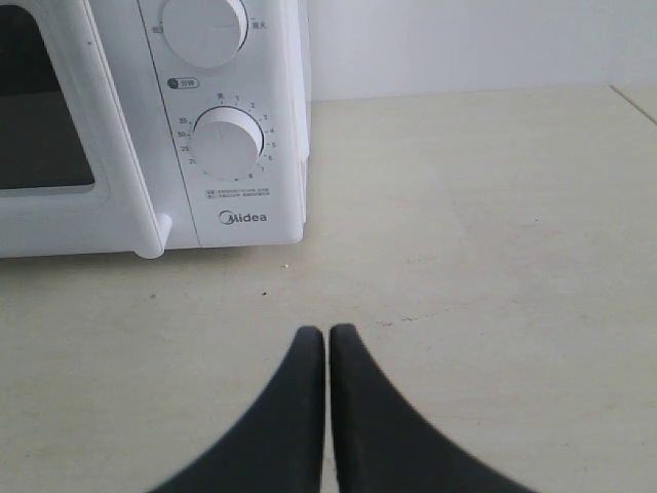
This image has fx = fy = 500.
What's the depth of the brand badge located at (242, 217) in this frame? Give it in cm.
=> 37.6 cm
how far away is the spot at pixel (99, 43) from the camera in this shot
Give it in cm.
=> 27.4 cm
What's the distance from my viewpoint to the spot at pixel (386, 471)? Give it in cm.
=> 6.3 cm
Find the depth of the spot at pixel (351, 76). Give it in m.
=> 0.647 m
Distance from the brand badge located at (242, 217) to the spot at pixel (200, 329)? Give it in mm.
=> 85 mm
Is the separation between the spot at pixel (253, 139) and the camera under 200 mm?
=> no
